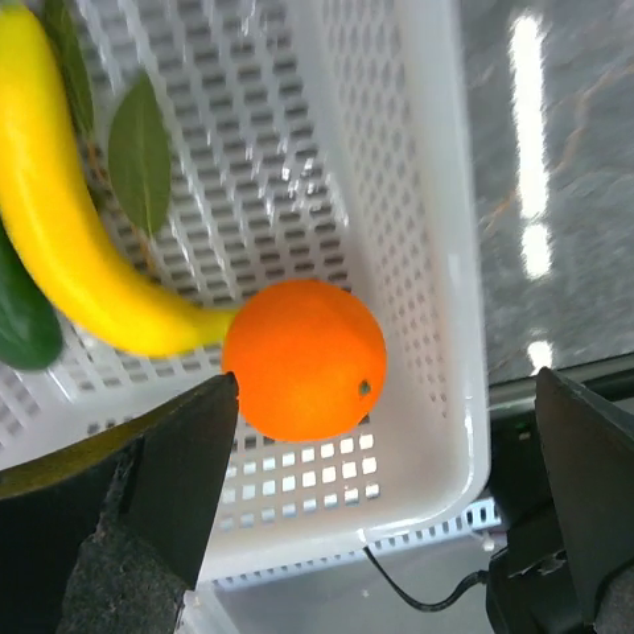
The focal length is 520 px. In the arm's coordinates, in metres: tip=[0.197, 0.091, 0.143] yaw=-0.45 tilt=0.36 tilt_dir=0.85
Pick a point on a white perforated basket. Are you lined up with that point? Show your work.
White perforated basket: pixel (317, 124)
Spot straight below the gripper: (361, 228)
Error right in the picture ≈ -0.019 m
Error up in the picture ≈ 0.048 m
Picture right, in the arm's axes = (cos(yaw), sin(yaw)) = (cos(-0.45), sin(-0.45)) = (0.900, -0.435)
Picture up, in the arm's axes = (-sin(yaw), cos(yaw)) = (0.435, 0.900)
Move = error right × picture right + error up × picture up = -0.019 × (0.900, -0.435) + 0.048 × (0.435, 0.900) = (0.004, 0.051) m
Target = tip + move = (0.197, 0.091) + (0.004, 0.051) = (0.201, 0.142) m
Distance to move = √(0.004² + 0.051²) = 0.051 m
Lined up (within 0.02 m)? 0.051 ≥ 0.02, so no
